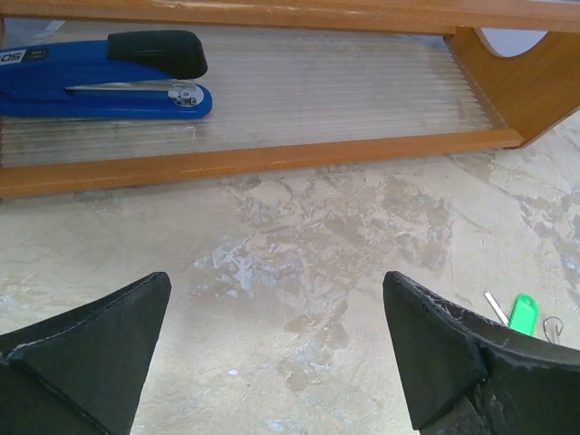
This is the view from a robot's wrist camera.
Prompt: In this picture, how far from the camera is the blue stapler at pixel x=109, y=77? No need to be exact.
Response: Its depth is about 10 inches.

Prompt: Is the spot at pixel x=291, y=274 nearer to the camera than the spot at pixel x=412, y=333, or the other way round?
Response: It's the spot at pixel x=412, y=333.

Prompt: Now determine: the spot at pixel x=86, y=364 or the spot at pixel x=17, y=221, which is farther from the camera?
Response: The farther one is the spot at pixel x=17, y=221.

Prompt: Compute the depth of the spot at pixel x=230, y=150 in camera coordinates. No need to be exact.
Response: 11 inches, roughly.

Prompt: Depth estimate for the spot at pixel x=412, y=222, please. No need to be exact.
Response: Estimated at 13 inches.

Prompt: Please tell me the depth of the spot at pixel x=463, y=333 as seen from the camera. No need to be exact.
Response: The depth is 3 inches.

Prompt: Measure the straight-line distance from the spot at pixel x=86, y=364 to the blue stapler at pixel x=109, y=77. No need to be exact.
Response: Roughly 9 inches.

